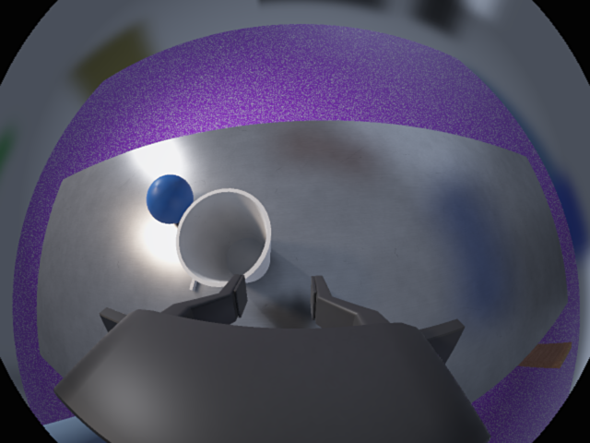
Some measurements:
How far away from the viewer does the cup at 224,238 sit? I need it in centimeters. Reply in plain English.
Looks like 20.7 centimeters.

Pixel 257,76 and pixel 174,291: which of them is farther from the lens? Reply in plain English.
Pixel 257,76 is more distant.

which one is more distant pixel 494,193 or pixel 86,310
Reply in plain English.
Farther: pixel 494,193

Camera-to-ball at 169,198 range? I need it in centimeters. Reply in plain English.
The depth is 19.2 centimeters.

